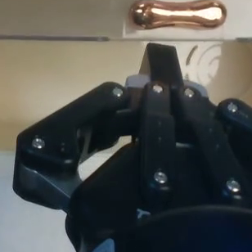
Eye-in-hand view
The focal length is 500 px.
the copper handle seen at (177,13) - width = 11 millimeters
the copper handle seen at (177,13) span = 45 millimeters
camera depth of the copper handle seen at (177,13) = 229 millimeters
